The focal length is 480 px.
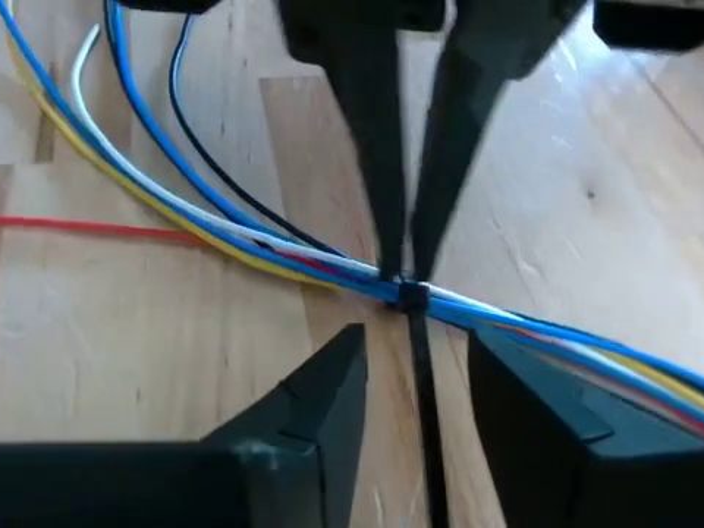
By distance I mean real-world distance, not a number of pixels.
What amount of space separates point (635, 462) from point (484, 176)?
13.3 centimetres

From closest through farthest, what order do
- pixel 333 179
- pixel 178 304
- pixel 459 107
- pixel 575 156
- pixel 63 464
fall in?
pixel 63 464
pixel 459 107
pixel 178 304
pixel 333 179
pixel 575 156

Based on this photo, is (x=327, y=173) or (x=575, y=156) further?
(x=575, y=156)

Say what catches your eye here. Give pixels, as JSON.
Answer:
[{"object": "thin dark ziptie strand", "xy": [417, 345]}]

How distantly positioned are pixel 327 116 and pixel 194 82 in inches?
1.96

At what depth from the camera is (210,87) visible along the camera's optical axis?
17.5 centimetres

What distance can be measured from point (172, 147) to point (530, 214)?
0.12m

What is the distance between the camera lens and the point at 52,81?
0.17 meters

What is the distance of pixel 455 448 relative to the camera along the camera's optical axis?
0.12 metres

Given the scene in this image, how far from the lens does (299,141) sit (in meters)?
0.17

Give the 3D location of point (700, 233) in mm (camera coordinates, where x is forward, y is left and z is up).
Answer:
(168, -129, 11)

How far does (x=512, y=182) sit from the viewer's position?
0.556 feet

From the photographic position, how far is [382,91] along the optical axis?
4.22 inches

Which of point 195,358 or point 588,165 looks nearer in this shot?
point 195,358

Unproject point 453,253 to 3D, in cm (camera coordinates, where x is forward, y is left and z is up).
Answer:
(15.0, -3.3, 0.4)

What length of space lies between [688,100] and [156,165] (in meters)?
0.23

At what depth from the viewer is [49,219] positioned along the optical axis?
14.0 cm

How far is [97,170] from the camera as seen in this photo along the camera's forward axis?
15.0cm
